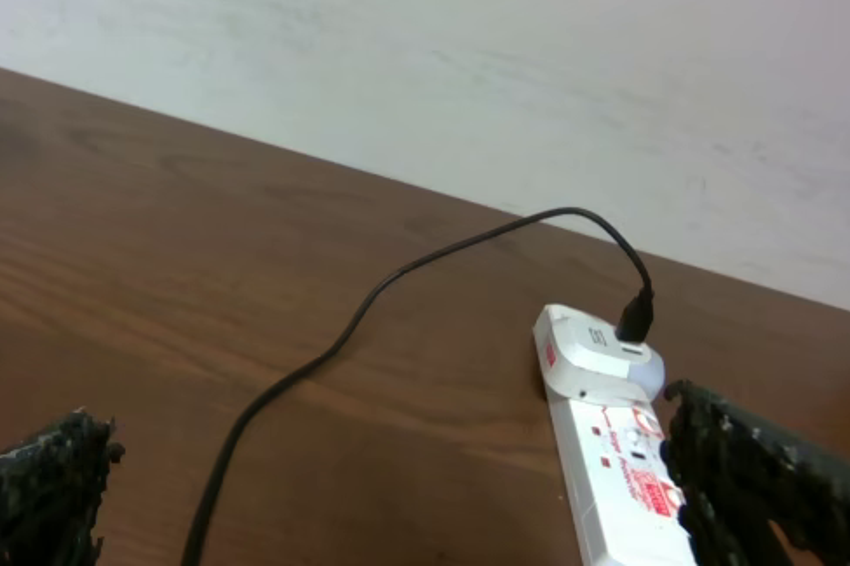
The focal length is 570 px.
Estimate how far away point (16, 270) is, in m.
0.34
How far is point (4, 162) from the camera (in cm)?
44.2
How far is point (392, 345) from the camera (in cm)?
36.6
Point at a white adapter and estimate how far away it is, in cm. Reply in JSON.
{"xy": [603, 373], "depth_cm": 32.7}
